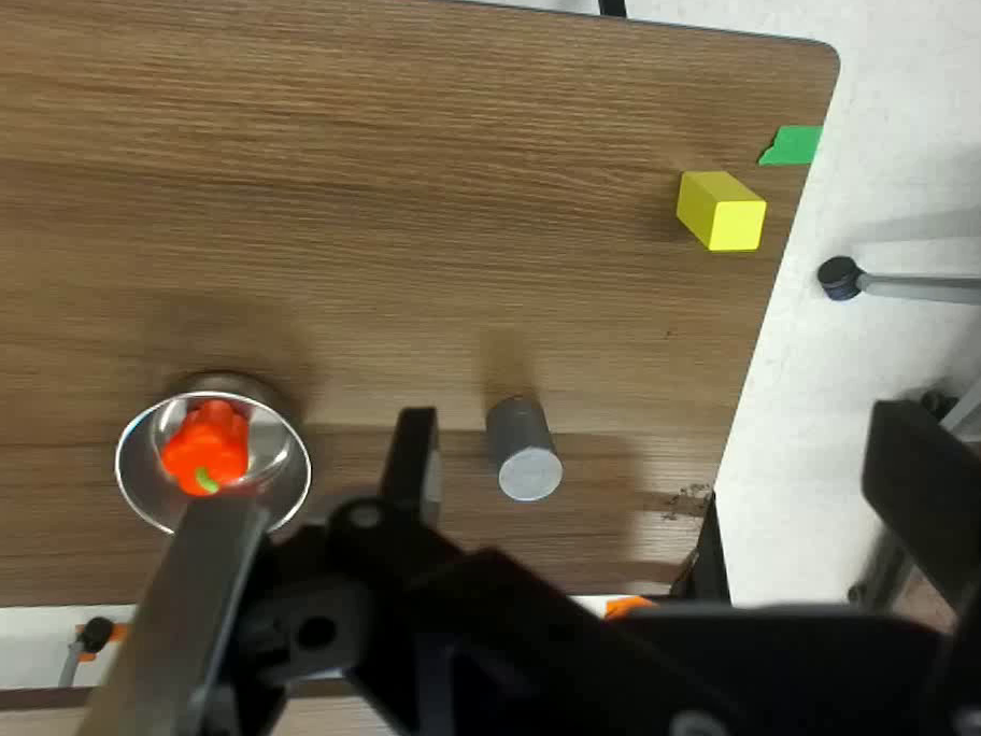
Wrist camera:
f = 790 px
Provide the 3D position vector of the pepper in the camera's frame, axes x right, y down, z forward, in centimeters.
(-19.2, 6.0, 48.6)
